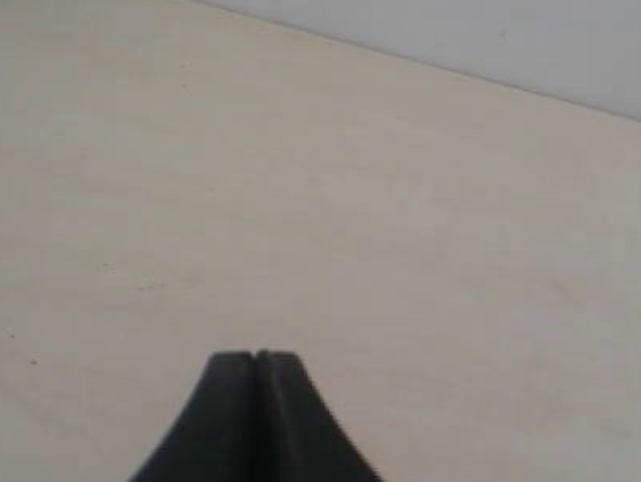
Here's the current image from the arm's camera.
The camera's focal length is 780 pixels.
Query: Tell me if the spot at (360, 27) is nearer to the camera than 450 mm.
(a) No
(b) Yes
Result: (a) No
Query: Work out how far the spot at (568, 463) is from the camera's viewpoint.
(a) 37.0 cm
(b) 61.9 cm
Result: (a) 37.0 cm
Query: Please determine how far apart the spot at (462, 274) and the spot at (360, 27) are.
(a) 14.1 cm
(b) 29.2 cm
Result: (b) 29.2 cm
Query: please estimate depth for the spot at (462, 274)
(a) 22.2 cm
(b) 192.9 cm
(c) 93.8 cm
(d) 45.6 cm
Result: (d) 45.6 cm
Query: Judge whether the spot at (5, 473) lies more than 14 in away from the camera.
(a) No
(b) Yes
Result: (a) No
